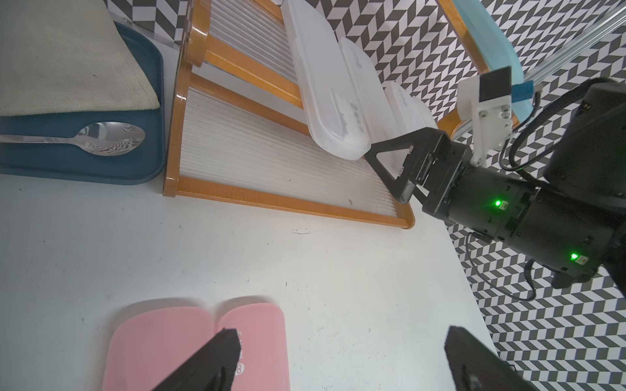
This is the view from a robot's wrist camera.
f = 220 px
Depth estimate for the spot at 139,250, please. A rough figure will do. Answer: 22 cm
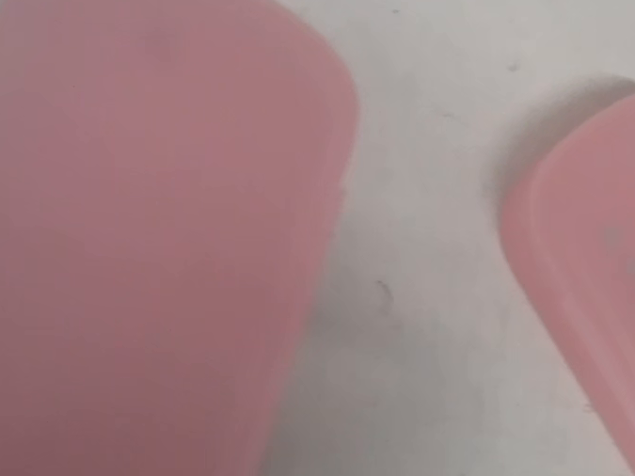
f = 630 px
Depth estimate for the spot at 55,397, please. A rough figure will do. Answer: 13 cm
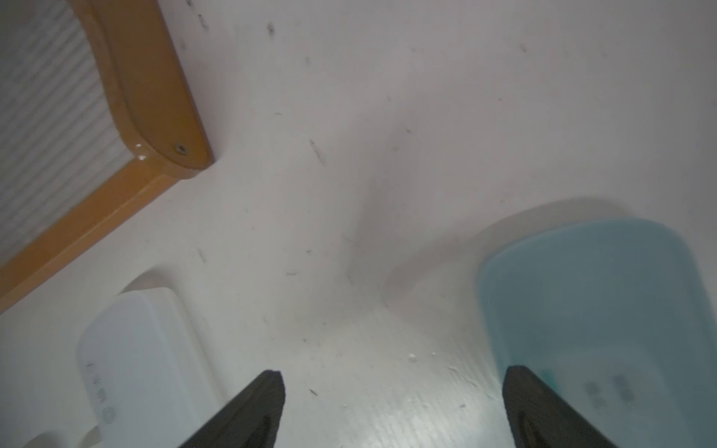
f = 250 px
Depth estimate for the spot at 97,266, please. A rough figure will do. Answer: 17 cm
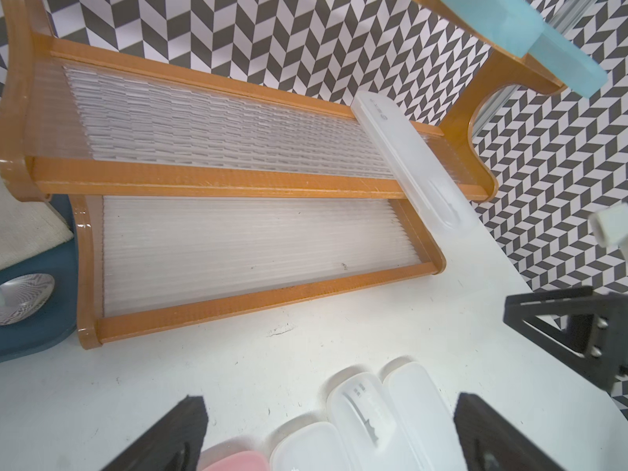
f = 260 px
Depth estimate for the spot at 317,168, please. A rough figure will do. Answer: 27 cm
